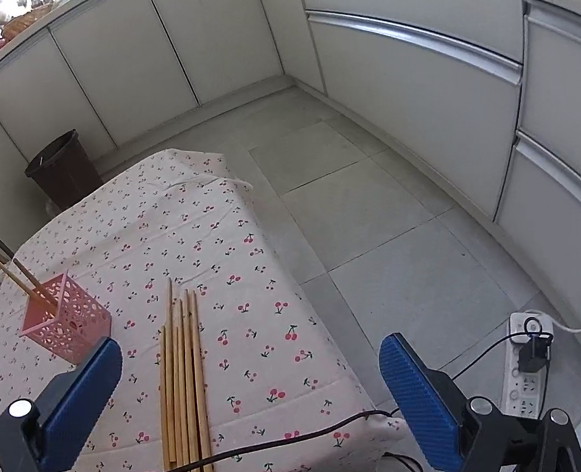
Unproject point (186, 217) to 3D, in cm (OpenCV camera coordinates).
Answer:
(-16.3, -3.0, 48.8)

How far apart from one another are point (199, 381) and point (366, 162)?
774 mm

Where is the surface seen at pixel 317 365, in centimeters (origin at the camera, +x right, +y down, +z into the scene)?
(2.8, 12.2, 29.0)

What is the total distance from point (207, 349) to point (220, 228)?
0.185 m

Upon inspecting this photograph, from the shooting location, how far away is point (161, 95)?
1171 mm

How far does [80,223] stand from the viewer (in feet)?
1.813

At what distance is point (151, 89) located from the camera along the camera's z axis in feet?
3.710

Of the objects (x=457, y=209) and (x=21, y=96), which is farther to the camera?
(x=21, y=96)

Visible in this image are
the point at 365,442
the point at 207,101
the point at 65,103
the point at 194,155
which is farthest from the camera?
the point at 207,101

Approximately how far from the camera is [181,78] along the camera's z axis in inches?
45.61

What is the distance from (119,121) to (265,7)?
0.771m

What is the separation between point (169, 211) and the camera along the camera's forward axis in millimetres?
508

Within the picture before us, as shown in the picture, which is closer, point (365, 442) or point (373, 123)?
point (365, 442)

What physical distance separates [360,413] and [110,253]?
442mm

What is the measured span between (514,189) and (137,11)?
1294 millimetres

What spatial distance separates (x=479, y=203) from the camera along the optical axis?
585 mm

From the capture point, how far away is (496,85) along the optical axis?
39.6 centimetres

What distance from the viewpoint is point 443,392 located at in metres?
0.077

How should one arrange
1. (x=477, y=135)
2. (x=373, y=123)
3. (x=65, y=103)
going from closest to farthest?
(x=477, y=135), (x=373, y=123), (x=65, y=103)

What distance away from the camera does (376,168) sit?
876mm

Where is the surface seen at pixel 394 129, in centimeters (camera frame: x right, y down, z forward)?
(27.4, -27.4, 77.6)

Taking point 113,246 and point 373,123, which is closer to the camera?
point 113,246

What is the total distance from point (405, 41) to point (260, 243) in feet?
1.675
